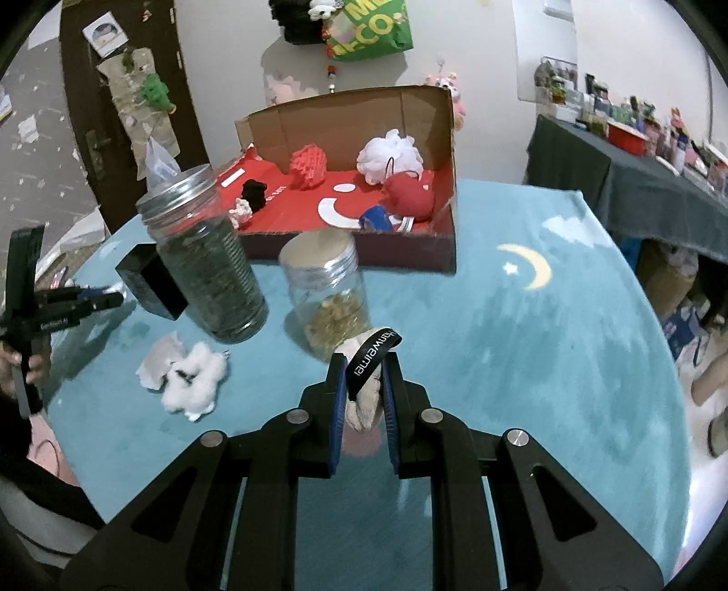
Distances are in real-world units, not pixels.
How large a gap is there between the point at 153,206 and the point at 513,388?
237mm

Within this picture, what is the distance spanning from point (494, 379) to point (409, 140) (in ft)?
1.133

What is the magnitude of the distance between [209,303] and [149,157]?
55.24 inches

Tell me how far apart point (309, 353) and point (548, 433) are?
0.162 meters

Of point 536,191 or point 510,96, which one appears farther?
point 510,96

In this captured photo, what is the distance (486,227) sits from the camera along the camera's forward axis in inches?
10.92

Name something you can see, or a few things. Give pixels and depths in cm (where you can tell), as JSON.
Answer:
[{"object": "box", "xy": [409, 253], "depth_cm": 22.0}, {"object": "black lettered band", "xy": [371, 359]}]

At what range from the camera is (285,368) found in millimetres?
180

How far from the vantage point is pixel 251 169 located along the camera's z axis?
17.42 inches

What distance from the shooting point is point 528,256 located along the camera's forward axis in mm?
233

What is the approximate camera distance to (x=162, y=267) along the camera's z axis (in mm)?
211

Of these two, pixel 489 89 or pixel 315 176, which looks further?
pixel 489 89

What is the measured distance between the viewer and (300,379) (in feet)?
0.567

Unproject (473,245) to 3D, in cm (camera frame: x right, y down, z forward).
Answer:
(10.9, -4.3, 25.5)

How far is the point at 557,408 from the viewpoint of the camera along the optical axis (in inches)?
4.97

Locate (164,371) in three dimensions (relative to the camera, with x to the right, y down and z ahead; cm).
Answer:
(-15.1, 6.2, 17.0)

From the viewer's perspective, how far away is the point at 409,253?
0.220 m

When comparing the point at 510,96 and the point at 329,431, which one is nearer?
the point at 329,431
